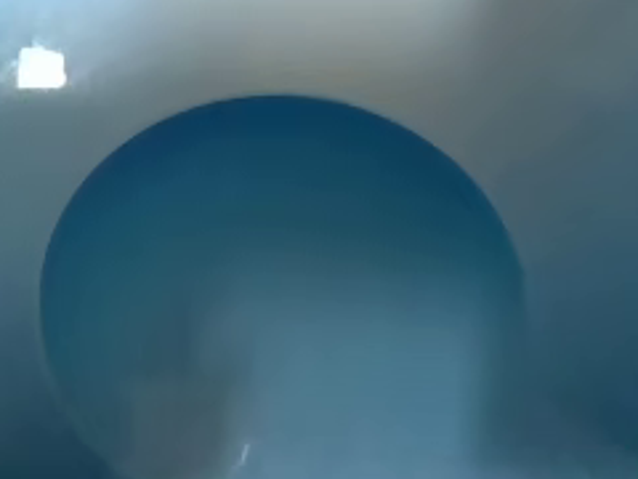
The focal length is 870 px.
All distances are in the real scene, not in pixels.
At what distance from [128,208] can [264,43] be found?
0.062ft

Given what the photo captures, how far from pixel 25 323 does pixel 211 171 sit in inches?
0.91

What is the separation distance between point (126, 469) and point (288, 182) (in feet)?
0.111

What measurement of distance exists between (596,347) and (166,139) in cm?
4.4

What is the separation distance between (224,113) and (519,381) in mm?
38

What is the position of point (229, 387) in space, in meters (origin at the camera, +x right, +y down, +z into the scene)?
(-0.009, 0.014, 0.083)

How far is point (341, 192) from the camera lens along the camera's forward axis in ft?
0.251

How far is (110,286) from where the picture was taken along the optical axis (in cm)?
7.9

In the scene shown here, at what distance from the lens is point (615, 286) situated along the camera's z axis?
80mm

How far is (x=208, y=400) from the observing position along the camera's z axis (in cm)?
8.3

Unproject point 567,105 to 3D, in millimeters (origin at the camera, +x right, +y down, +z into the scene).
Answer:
(21, -11, 74)

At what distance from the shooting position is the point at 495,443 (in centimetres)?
8.5

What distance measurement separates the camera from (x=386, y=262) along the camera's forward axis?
3.10 inches

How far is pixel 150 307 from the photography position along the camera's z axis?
80mm

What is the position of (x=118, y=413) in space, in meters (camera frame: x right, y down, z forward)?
(-0.020, 0.017, 0.083)

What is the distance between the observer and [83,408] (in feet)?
0.272

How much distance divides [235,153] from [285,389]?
2.4 centimetres

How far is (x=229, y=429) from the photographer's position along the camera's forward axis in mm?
84
